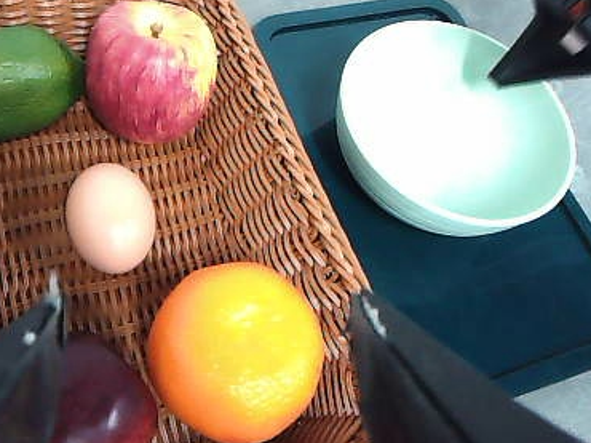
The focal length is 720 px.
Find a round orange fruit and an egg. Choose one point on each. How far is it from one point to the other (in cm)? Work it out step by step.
Round orange fruit: pixel (235, 338), depth ≈ 30.3 cm
Egg: pixel (111, 215), depth ≈ 34.5 cm
Offset in the image plane ≈ 7.5 cm
Depth offset = 34.5 − 30.3 = 4.2 cm
Total distance = √(offset in the image plane² + depth offset²) = √(7.5² + 4.2²) = 8.6 cm
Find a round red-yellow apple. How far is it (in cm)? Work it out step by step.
Pixel: (150, 61)
Edges: (151, 0), (151, 143)
Size in the image = 143 − 0 = 143 px
Physical size ≈ 7.6 cm
Depth = focal length × physical size / size in the image = 720 × 7.6 / 143 = 38.3 cm
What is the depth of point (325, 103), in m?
0.470
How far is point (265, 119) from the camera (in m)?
0.382
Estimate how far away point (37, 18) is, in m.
0.415
